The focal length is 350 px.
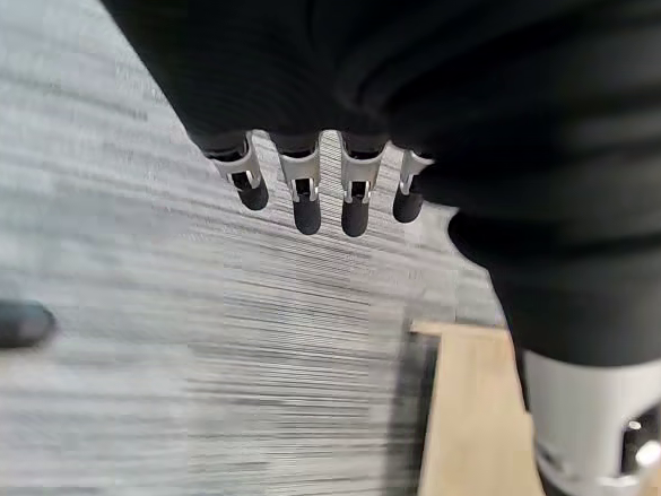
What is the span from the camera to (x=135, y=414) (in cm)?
45.8

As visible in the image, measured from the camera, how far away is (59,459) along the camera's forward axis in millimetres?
428

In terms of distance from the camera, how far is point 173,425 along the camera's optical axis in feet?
1.556

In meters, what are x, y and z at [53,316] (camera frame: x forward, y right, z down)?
(0.431, -0.332, 0.083)

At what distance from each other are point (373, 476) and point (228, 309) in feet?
1.294

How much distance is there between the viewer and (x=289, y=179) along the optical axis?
14.5 cm

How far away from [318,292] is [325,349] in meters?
0.095

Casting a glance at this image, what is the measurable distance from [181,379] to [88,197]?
0.259m

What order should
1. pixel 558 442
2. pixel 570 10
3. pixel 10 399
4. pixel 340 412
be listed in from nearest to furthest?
pixel 570 10, pixel 558 442, pixel 10 399, pixel 340 412

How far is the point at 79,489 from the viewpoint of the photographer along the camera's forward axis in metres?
0.434

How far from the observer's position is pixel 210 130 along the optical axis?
0.083 m

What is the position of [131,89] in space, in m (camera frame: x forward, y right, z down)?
(0.465, -0.247, -0.196)

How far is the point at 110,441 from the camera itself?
1.467 feet

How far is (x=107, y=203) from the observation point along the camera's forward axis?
452 millimetres

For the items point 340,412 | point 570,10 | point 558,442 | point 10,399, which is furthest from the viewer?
point 340,412

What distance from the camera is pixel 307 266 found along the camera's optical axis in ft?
1.805

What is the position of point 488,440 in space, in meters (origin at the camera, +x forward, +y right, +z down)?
(0.509, 0.237, 0.289)

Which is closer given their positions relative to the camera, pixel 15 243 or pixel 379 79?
pixel 379 79

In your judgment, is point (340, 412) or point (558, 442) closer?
point (558, 442)

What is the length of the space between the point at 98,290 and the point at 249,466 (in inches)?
12.77

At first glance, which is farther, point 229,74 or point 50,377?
point 50,377

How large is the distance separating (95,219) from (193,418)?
29.1cm

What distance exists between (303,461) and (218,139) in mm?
584
